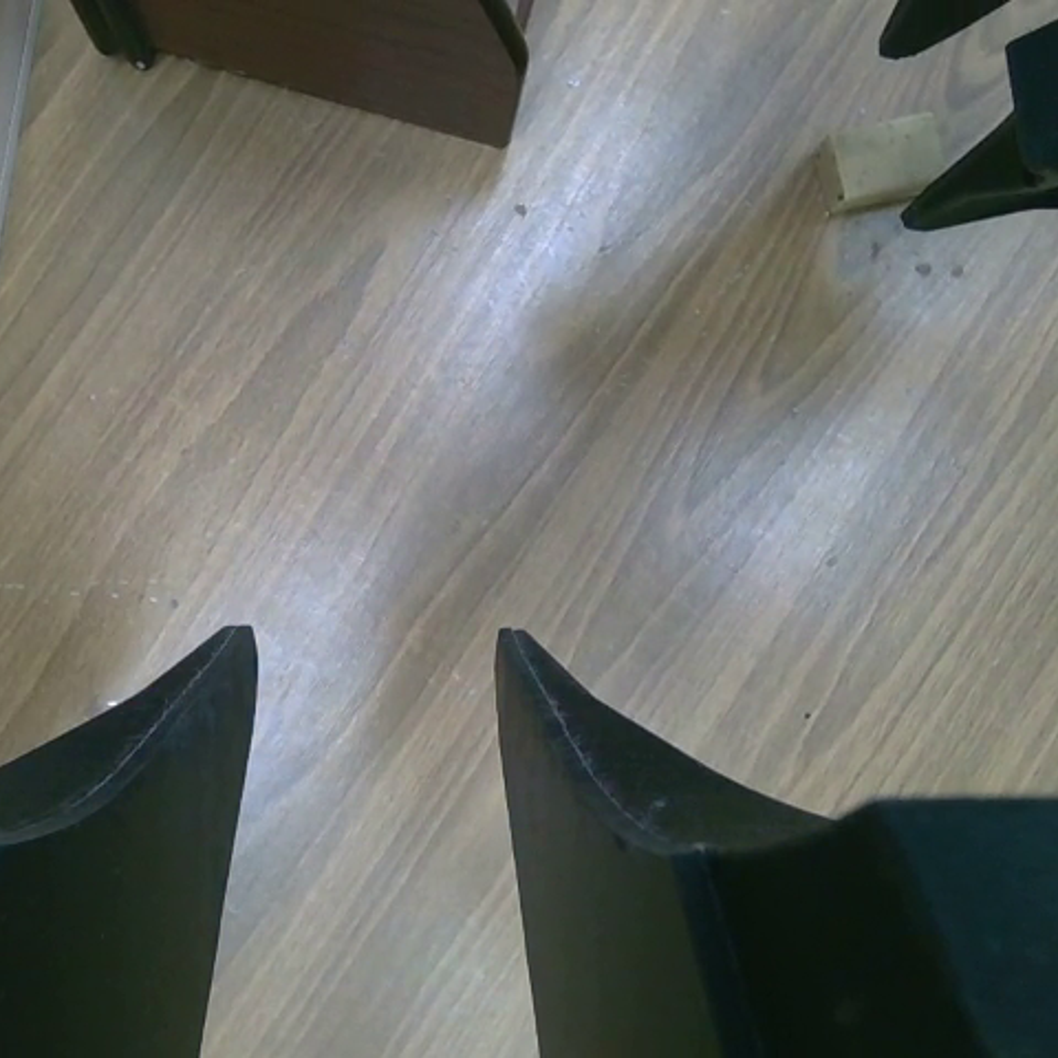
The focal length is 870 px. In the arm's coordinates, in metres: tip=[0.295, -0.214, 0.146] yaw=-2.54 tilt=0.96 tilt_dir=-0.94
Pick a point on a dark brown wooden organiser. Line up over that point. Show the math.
Dark brown wooden organiser: at (437, 65)
Spot straight below the gripper: (407, 631)
Offset right in the image ~ 0.011 m
Offset up in the image ~ 0.161 m
Image right, in the arm's axes = (cos(yaw), sin(yaw)) = (cos(-2.54), sin(-2.54)) = (-0.824, -0.566)
Image up, in the arm's axes = (-sin(yaw), cos(yaw)) = (0.566, -0.824)
Move = offset right * image right + offset up * image up = 0.011 * (-0.824, -0.566) + 0.161 * (0.566, -0.824) = (0.082, -0.139) m
Target = tip + move = (0.295, -0.214) + (0.082, -0.139) = (0.377, -0.353) m
Length of the move = sqrt(0.082**2 + (-0.139)**2) = 0.161 m
Lined up before moving (within 0.02 m)? 0.161 >= 0.02, so no
